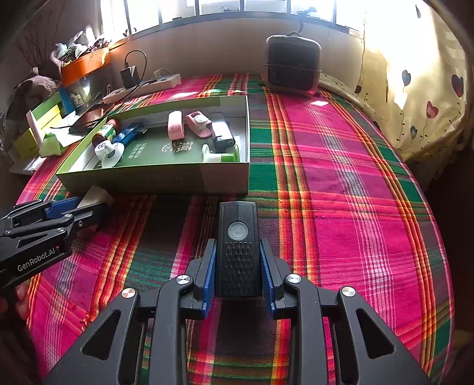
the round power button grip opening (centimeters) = 1.3
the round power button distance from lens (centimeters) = 11.3
